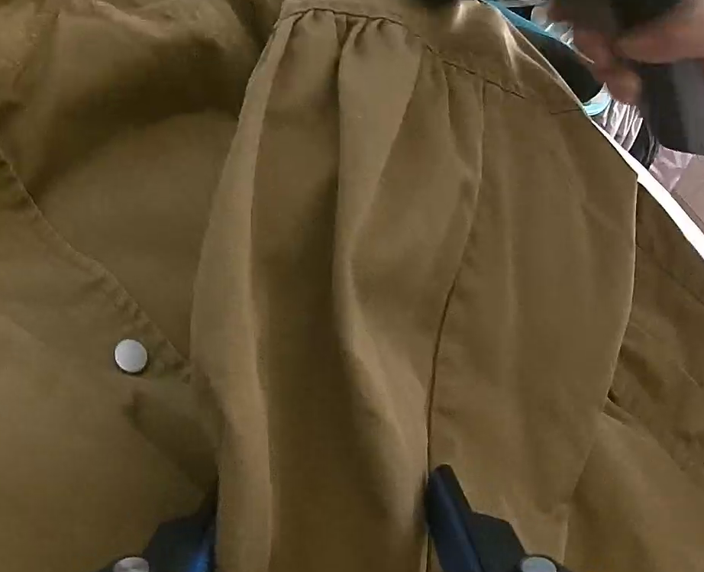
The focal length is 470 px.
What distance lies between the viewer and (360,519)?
0.326 ft

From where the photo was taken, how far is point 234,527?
0.264ft

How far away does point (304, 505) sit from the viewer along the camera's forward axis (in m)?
0.103

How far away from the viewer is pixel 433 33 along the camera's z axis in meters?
0.152

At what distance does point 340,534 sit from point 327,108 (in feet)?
0.386

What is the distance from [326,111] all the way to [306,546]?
0.394 feet

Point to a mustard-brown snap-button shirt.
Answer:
(8, 294)

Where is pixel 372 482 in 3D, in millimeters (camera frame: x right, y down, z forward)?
(5, 45, 101)

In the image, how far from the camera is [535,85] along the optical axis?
6.32 inches

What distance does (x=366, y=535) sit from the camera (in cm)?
9.8

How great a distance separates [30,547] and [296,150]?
0.453 feet

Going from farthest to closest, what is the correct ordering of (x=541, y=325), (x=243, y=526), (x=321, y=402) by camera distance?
(x=541, y=325) > (x=321, y=402) > (x=243, y=526)

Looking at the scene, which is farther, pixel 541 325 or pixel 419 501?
pixel 541 325

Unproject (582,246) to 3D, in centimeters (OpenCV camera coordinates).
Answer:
(8.6, -1.7, 16.2)

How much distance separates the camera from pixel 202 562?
7.3cm

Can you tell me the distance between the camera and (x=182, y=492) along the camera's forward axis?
0.392 feet

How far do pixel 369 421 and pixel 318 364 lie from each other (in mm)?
19

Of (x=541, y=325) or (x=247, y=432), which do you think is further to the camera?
(x=541, y=325)
